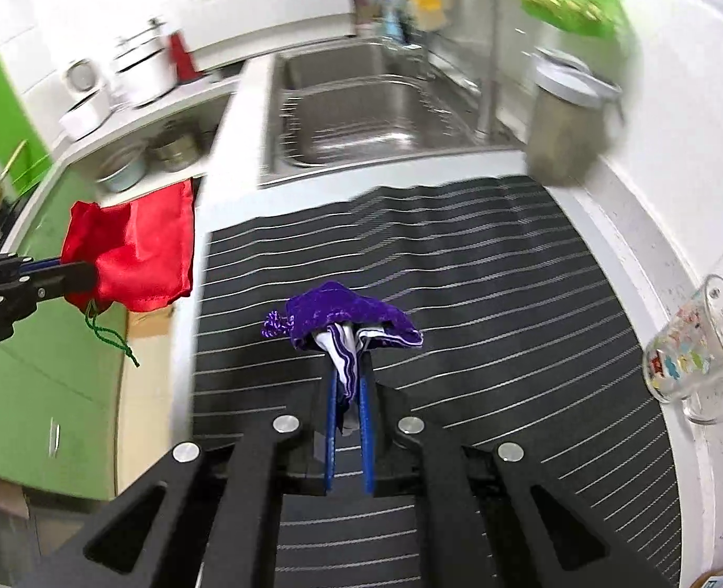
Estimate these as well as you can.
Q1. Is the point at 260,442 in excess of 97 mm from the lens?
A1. no

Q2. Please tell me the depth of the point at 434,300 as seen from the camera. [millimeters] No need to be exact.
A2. Roughly 286 mm from the viewpoint.

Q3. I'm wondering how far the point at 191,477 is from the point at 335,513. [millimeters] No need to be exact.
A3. It's about 194 mm.

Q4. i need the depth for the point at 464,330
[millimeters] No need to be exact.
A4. It's 269 mm away.

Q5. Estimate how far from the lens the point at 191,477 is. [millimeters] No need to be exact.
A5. 53 mm from the camera.

